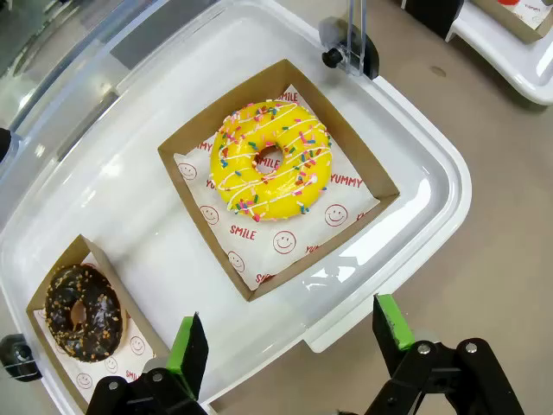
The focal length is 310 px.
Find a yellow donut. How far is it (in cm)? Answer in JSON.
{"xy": [282, 194], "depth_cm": 21.2}
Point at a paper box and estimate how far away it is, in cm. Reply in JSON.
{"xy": [271, 81], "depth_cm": 24.1}
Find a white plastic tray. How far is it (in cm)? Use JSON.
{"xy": [110, 194], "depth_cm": 27.1}
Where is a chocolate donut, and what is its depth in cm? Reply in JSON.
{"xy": [89, 337], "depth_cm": 22.3}
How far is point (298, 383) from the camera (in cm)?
22.7
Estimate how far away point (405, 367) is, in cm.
8.4
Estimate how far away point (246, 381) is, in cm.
23.3
